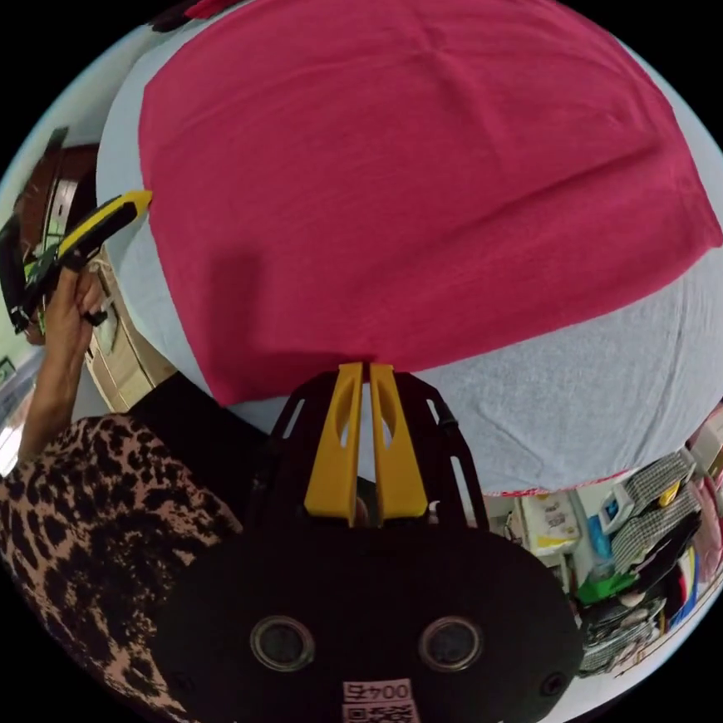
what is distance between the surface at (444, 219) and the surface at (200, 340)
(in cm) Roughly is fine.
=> 29 cm
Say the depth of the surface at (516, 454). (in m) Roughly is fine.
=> 0.22 m
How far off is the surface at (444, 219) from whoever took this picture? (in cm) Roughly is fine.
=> 14 cm
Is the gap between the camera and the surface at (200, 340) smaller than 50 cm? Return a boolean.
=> True
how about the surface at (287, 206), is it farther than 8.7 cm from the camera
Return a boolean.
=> True
